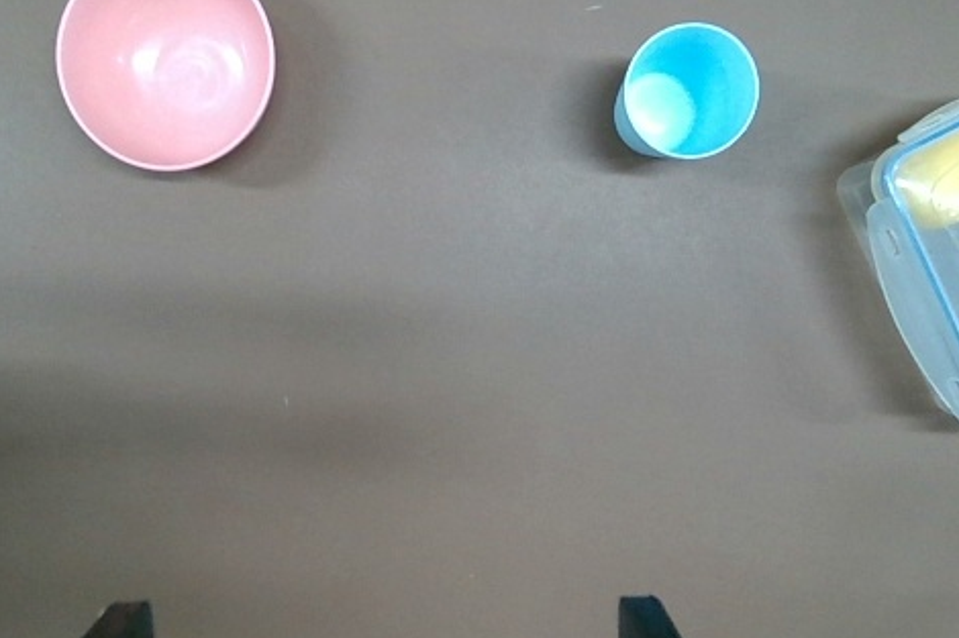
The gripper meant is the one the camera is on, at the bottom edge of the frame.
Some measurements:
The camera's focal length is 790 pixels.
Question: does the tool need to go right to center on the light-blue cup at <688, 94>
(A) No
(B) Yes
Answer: (B) Yes

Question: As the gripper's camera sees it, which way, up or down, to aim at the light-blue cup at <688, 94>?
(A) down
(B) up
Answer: (B) up

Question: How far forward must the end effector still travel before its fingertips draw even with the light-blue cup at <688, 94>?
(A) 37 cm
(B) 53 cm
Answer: (A) 37 cm

